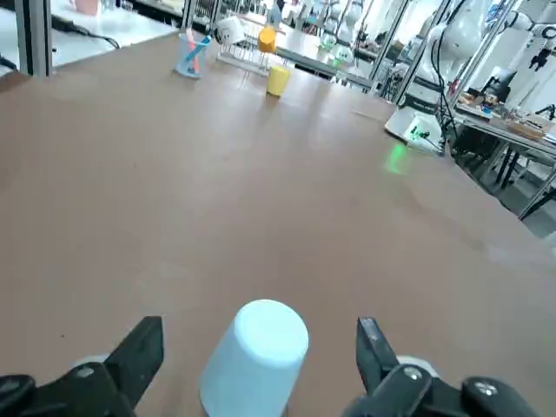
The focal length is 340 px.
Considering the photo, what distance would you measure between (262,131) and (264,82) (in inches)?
20.72

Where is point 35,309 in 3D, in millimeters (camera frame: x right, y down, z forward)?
(-206, 81, 282)

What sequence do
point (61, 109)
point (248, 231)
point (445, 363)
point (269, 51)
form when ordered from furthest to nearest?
point (269, 51), point (61, 109), point (248, 231), point (445, 363)

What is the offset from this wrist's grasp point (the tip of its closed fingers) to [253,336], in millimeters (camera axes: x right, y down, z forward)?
(-10, 36, 79)

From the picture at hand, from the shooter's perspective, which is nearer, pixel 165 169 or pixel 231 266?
pixel 231 266

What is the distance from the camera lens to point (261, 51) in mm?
1315

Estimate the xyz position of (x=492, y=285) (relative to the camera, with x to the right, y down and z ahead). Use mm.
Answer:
(356, 121, 559)

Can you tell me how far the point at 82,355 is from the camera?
0.263 meters

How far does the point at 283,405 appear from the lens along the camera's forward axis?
0.269 meters

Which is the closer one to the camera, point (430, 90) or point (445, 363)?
point (445, 363)

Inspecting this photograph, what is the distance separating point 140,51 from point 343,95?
87.8cm

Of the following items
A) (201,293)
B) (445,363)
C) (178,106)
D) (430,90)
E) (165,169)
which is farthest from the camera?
(430,90)

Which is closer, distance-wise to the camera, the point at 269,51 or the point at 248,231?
the point at 248,231

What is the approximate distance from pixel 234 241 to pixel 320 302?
0.441 ft

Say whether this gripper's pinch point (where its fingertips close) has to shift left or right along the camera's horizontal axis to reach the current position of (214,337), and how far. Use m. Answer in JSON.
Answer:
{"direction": "left", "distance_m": 0.053}

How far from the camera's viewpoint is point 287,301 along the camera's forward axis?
1.257 ft

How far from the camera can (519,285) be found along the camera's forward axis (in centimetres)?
58.9

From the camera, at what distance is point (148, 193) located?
18.31 inches

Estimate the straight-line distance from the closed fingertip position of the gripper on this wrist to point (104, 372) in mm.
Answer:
73

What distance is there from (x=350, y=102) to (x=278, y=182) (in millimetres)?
989

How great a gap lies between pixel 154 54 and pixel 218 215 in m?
0.863

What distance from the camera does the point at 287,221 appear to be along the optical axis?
0.522 m

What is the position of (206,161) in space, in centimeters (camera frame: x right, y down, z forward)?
(-12.9, -9.2, 59.7)

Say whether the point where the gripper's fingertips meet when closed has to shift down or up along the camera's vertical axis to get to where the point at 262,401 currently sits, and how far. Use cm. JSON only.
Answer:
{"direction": "down", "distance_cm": 8.8}

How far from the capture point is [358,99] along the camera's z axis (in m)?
1.579

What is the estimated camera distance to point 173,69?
1.016 meters

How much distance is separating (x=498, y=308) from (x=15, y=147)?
2.406 ft
